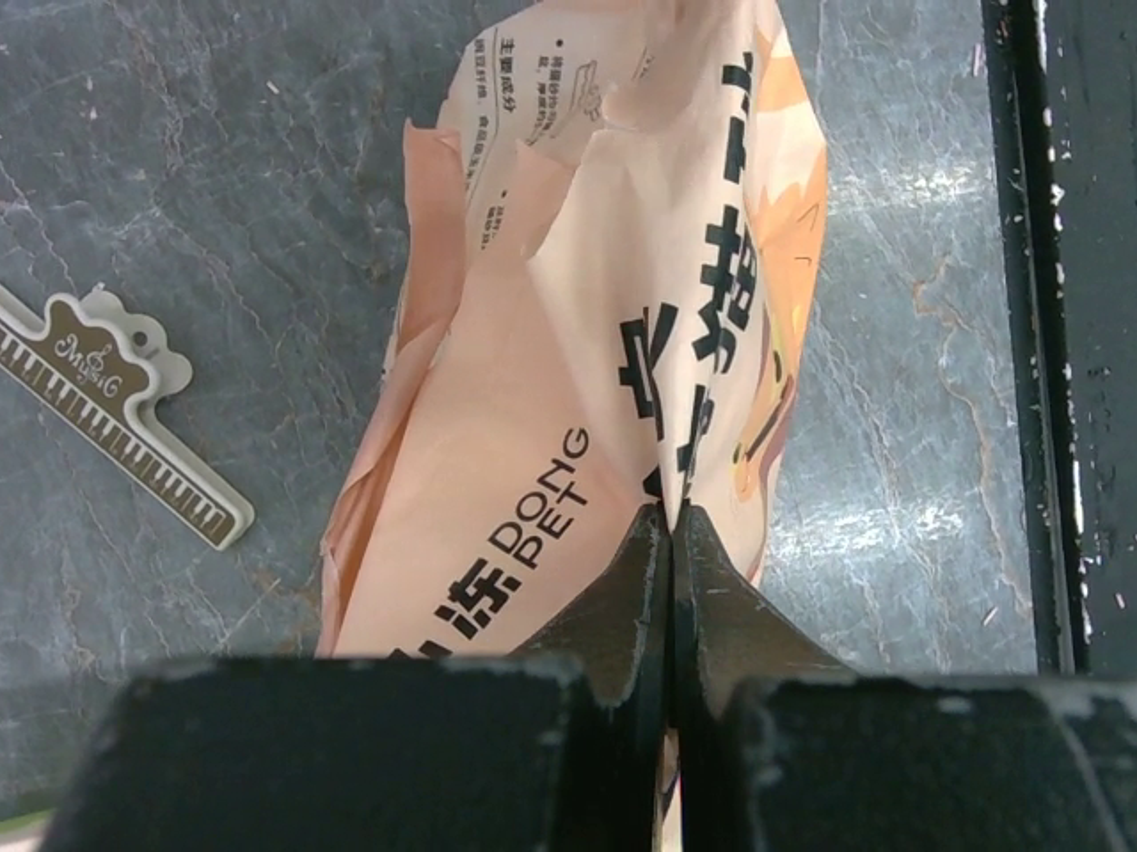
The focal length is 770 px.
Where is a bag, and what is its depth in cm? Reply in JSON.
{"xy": [629, 267], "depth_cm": 13.7}
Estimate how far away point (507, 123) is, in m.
0.19
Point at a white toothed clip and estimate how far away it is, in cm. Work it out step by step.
Location: (87, 382)
Endpoints: (57, 412), (139, 314)
Size in pixels = sqrt((139 - 57)^2 + (412 - 314)^2) = 128 px
Physical size: about 4.4 cm
Depth = focal length * physical size / size in pixels = 770 * 4.4 / 128 = 26.5 cm
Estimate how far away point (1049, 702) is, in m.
0.03
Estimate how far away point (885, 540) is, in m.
0.32
